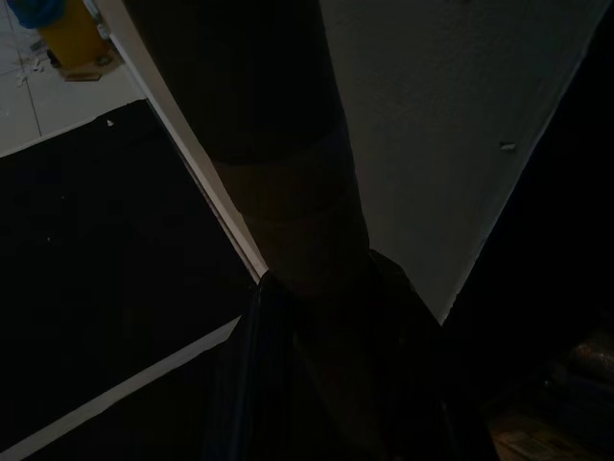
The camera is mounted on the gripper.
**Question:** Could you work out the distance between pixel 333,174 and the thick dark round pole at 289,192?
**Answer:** 0.3 inches.

